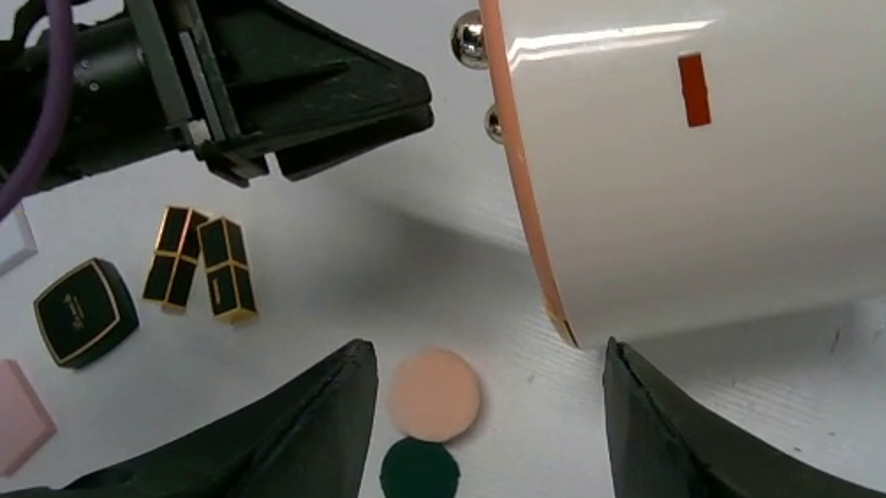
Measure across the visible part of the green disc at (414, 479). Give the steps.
Physical size ≈ 5.1 cm
Endpoints: (380, 473), (456, 488)
Size in the image = √((456 - 380)² + (488 - 473)²) = 77 px
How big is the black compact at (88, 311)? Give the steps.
Physical size ≈ 7.1 cm
Endpoints: (45, 338), (128, 288)
Size in the image = √((128 - 45)² + (338 - 288)²) = 97 px
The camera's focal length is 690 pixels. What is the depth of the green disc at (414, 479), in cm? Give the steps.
Distance from the camera = focal length × physical size / size in the image = 690 × 5.1 / 77 = 45.7 cm
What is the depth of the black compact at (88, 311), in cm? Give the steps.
Distance from the camera = focal length × physical size / size in the image = 690 × 7.1 / 97 = 50.5 cm
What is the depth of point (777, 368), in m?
0.416
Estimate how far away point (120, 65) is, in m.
0.271
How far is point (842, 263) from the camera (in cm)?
25.8
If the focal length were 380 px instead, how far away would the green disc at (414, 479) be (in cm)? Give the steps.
Distance from the camera = focal length × physical size / size in the image = 380 × 5.1 / 77 = 25.2 cm
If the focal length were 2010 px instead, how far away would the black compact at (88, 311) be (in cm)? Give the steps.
Distance from the camera = focal length × physical size / size in the image = 2010 × 7.1 / 97 = 147.1 cm
